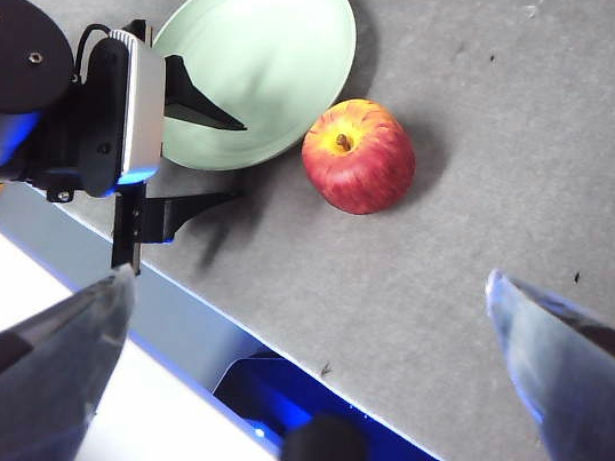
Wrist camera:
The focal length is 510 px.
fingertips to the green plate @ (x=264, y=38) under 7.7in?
No.
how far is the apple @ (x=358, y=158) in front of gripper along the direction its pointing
17.9cm.
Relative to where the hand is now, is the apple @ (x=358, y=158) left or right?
Right.
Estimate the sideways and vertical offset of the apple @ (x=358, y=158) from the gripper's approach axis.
2.6cm to the right, 2.5cm down.
